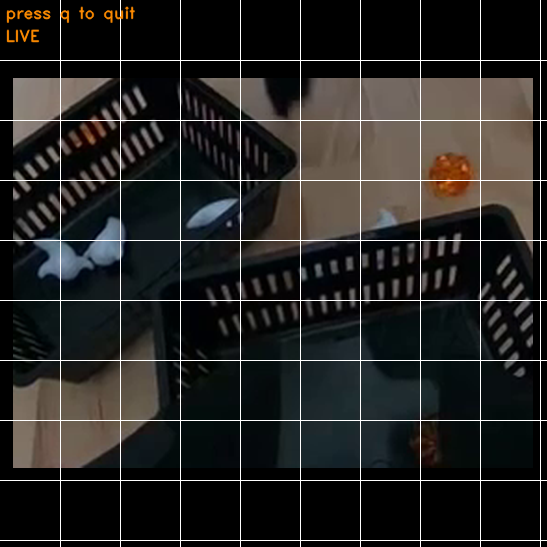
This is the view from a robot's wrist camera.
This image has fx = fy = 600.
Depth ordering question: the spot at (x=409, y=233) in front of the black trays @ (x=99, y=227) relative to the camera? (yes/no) Yes
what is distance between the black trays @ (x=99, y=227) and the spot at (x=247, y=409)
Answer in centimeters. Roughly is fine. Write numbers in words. Twenty-eight centimetres
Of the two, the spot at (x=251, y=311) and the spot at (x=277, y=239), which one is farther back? The spot at (x=277, y=239)
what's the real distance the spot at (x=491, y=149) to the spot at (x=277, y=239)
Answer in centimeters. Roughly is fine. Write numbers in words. Thirteen centimetres
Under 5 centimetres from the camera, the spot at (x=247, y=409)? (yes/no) No
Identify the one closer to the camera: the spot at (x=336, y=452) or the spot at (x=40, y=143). The spot at (x=336, y=452)
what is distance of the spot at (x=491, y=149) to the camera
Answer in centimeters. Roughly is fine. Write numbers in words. Thirty-three centimetres
